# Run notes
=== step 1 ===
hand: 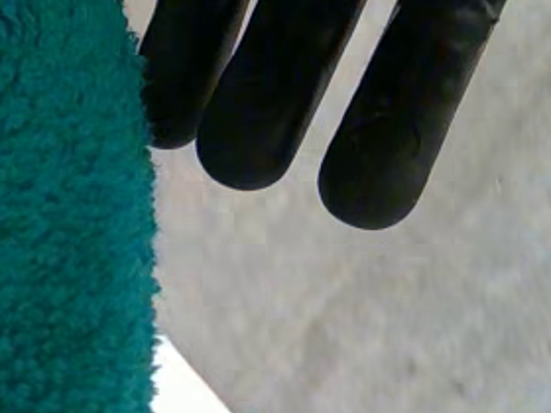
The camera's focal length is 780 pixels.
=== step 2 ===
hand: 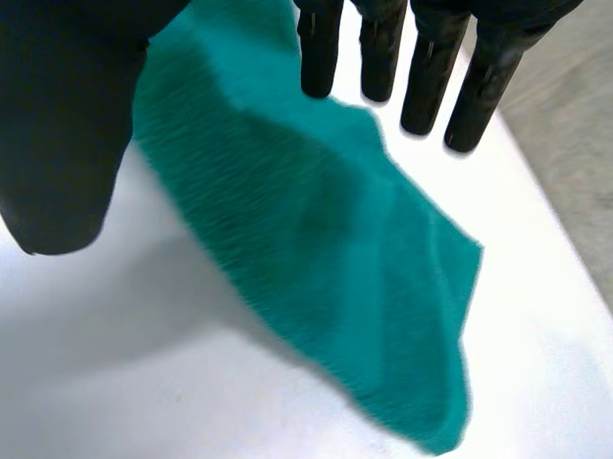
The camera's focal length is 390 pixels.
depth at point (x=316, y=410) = 19.1 cm.
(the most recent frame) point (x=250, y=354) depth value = 18.2 cm.
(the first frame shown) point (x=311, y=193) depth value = 74.7 cm.
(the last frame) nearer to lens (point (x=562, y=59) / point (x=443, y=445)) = Point (x=443, y=445).
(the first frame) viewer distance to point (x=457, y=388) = 67.5 cm.
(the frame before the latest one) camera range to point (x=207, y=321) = 77.2 cm.
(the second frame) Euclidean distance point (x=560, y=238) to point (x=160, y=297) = 60.0 cm.
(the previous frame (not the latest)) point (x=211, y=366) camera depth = 76.4 cm.
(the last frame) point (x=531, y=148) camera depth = 63.0 cm.
